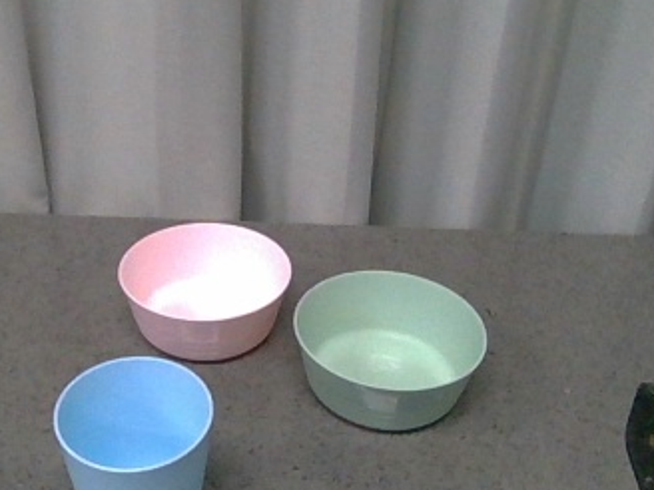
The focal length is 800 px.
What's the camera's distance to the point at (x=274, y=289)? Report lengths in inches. 22.0
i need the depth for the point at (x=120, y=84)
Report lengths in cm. 62.2
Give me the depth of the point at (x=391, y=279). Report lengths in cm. 55.3
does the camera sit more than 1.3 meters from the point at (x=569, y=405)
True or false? false
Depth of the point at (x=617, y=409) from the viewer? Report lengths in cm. 52.3
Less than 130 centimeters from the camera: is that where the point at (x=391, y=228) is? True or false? true
